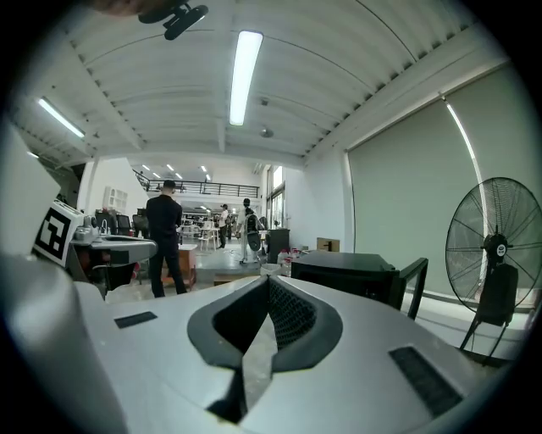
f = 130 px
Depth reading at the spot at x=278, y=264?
2.21 metres
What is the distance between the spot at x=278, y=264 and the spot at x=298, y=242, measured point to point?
1.16 metres
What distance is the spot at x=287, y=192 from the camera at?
3.97 metres
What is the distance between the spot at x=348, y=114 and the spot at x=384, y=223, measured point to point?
1.70 metres
